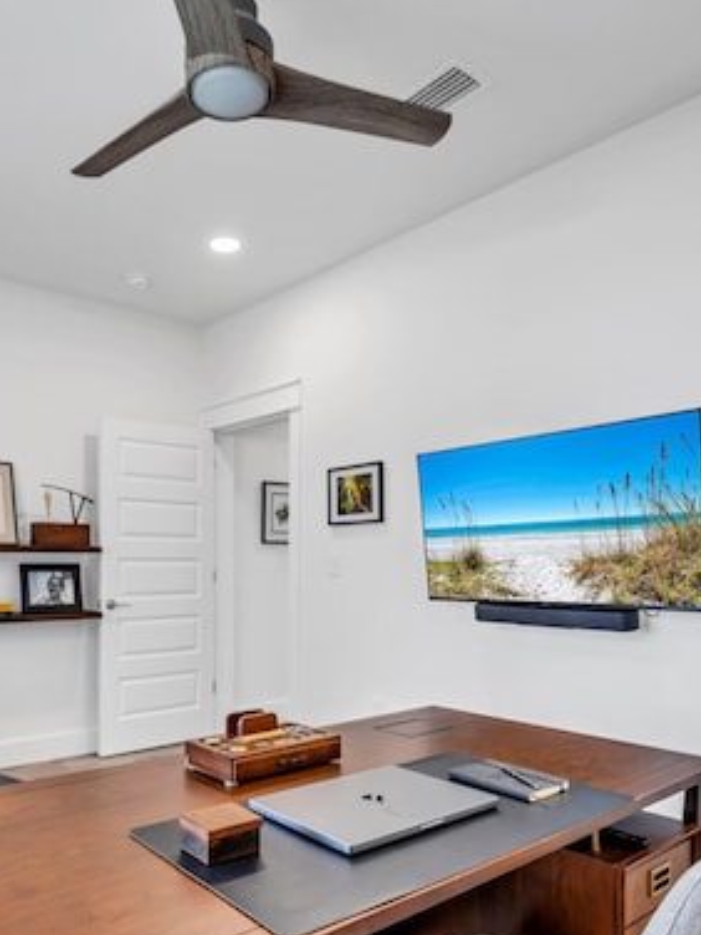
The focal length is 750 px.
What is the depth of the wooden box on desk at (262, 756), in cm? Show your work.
Edges: (186, 767), (341, 744)
Physical size ≈ 33.4 cm
Size in pixels = √((341 - 186)² + (767 - 744)²) = 157 px
Depth = focal length · physical size / size in pixels = 750 · 33.4 / 157 = 159.6 cm
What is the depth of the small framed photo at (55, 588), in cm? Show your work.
Edges: (20, 588), (82, 588)
Physical size ≈ 36.9 cm
Size in pixels = 82 - 20 = 62 px
Depth = focal length · physical size / size in pixels = 750 · 36.9 / 62 = 446.4 cm
